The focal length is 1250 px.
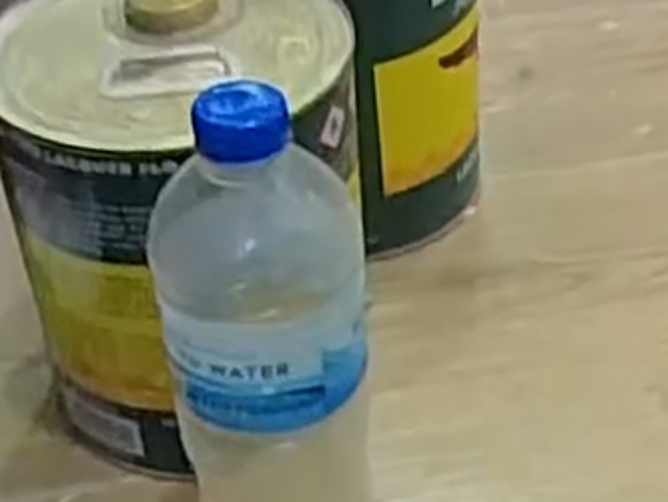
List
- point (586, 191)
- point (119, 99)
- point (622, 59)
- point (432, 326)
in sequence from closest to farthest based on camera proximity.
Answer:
point (119, 99), point (432, 326), point (586, 191), point (622, 59)

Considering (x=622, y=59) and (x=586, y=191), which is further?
(x=622, y=59)

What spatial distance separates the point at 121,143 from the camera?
1.727 ft

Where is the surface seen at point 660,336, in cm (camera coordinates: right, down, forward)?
(18.7, 5.0, 70.5)

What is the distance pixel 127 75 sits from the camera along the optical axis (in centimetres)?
56.5

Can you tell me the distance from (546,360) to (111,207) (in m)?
0.276

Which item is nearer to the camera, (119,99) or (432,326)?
(119,99)

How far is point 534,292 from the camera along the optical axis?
745 mm

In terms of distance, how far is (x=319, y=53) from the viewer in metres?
0.569

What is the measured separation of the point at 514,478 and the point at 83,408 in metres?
0.215

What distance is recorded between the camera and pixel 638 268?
74.9 centimetres

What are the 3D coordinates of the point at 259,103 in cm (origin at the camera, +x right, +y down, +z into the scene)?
(-2.5, -5.2, 44.9)

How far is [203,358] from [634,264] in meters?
0.365

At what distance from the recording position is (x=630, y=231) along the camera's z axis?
0.772 metres

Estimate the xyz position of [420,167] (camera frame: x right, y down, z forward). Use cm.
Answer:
(5.1, -4.9, 73.7)

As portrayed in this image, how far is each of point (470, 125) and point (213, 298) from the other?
335 mm

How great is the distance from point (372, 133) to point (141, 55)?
0.545 ft

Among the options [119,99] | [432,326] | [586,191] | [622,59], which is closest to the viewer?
[119,99]

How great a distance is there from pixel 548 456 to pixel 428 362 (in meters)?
0.088

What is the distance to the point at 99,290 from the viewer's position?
0.584 meters

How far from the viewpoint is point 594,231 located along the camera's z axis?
774 mm

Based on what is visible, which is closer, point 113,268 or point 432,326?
point 113,268

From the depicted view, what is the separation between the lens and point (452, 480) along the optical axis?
25.27 inches
